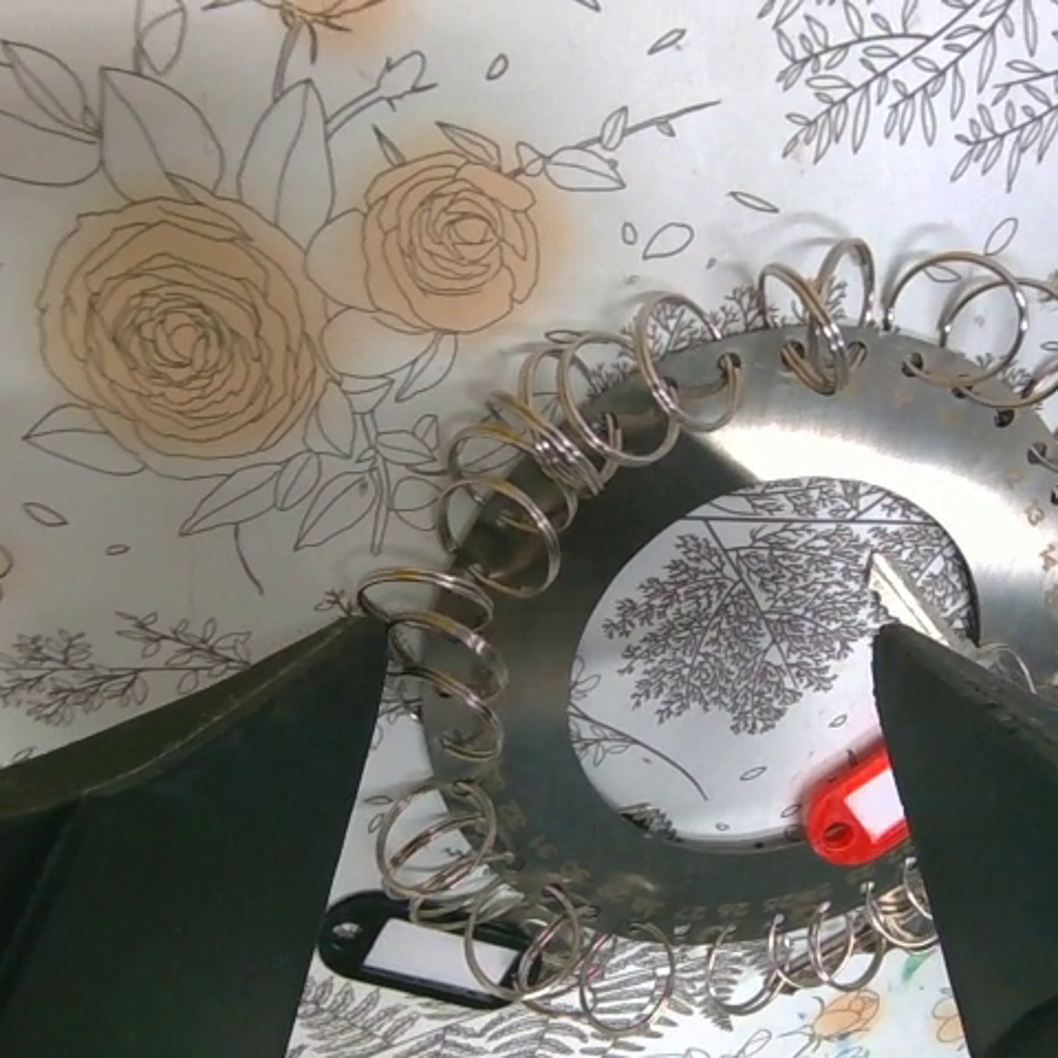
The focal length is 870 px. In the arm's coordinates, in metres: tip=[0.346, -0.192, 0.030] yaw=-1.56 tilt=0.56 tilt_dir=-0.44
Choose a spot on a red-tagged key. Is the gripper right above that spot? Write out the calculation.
Red-tagged key: pixel (854, 814)
Spot straight below the gripper: (608, 610)
Gap right in the picture ≈ 0.054 m
Gap up in the picture ≈ -0.056 m
Picture right, in the arm's axes = (cos(yaw), sin(yaw)) = (cos(-1.56), sin(-1.56)) = (0.011, -1.000)
Picture up, in the arm's axes = (-sin(yaw), cos(yaw)) = (1.000, 0.011)
Move = gap right × picture right + gap up × picture up = 0.054 × (0.011, -1.000) + (-0.056) × (1.000, 0.011) = (-0.055, -0.055) m
Target = tip + move = (0.346, -0.192) + (-0.055, -0.055) = (0.291, -0.247) m
Distance to move = √((-0.055)² + (-0.055)²) = 0.078 m
Lined up (within 0.02 m)? 0.078 ≥ 0.02, so no
